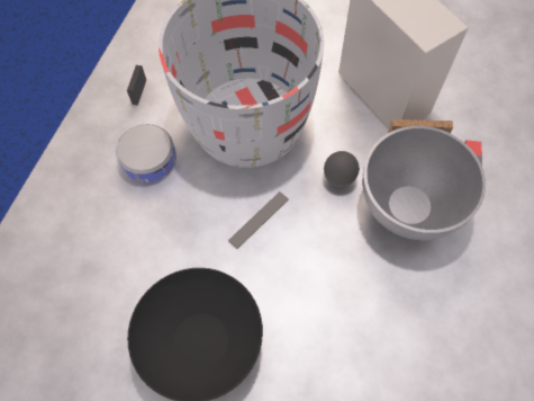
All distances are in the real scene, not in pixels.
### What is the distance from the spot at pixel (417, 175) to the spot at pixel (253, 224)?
25.2 cm

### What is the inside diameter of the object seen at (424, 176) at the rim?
15.1 cm

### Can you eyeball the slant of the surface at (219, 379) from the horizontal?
36°

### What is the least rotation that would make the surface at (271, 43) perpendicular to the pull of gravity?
82°

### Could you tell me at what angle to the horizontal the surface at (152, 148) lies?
0°

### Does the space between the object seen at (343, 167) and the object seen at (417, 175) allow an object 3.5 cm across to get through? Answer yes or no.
no

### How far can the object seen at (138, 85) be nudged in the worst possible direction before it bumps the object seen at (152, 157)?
5.9 cm

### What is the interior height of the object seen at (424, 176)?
8.4 cm

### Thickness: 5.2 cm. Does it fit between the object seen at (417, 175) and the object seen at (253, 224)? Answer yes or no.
yes

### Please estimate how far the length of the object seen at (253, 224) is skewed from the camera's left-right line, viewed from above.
46°

